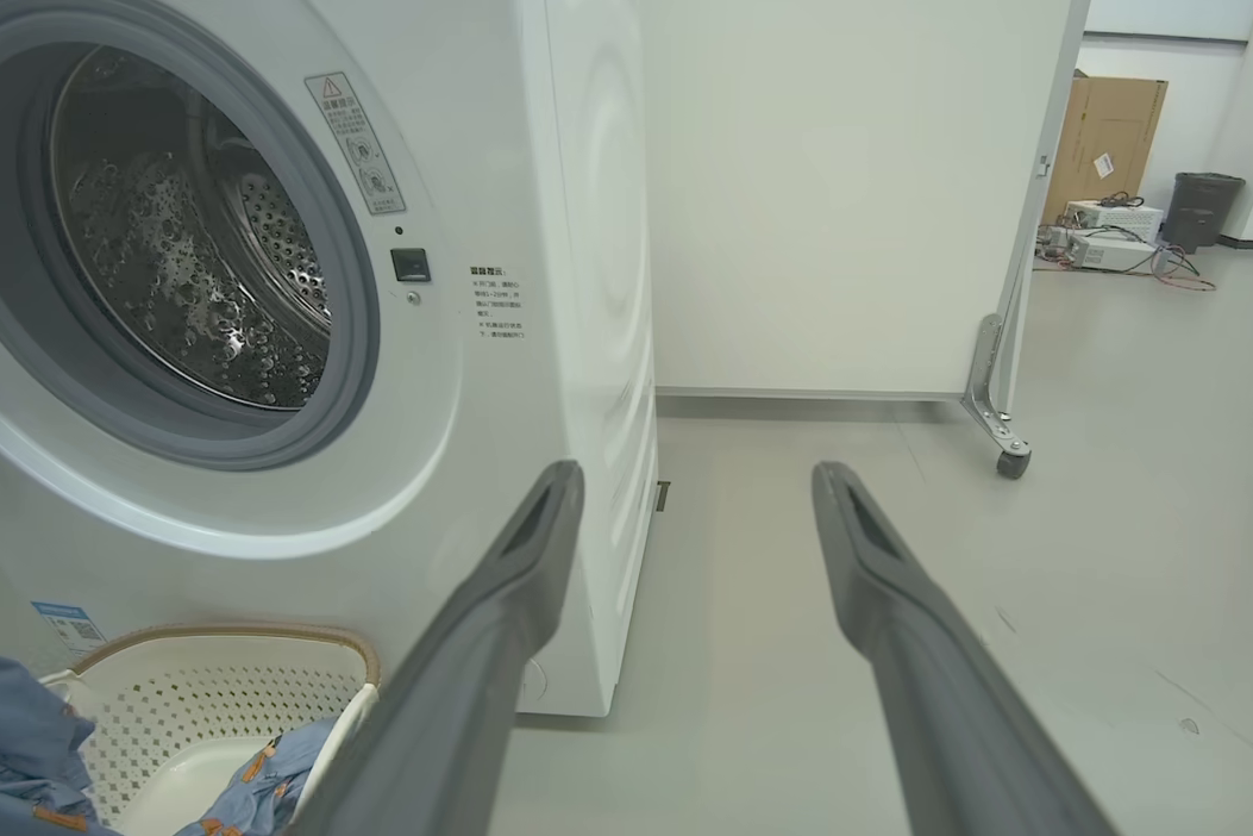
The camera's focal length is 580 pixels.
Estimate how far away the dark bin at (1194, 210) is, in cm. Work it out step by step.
True size ≈ 22.6 cm
Opposite edges: (1171, 204), (1226, 219)
Size in pixels = √((1226 - 1171)² + (219 - 204)²) = 57 px
Depth = focal length · true size / size in pixels = 580 · 22.6 / 57 = 230.0 cm
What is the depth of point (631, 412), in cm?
66.1
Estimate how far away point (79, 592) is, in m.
0.525
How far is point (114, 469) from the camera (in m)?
0.470
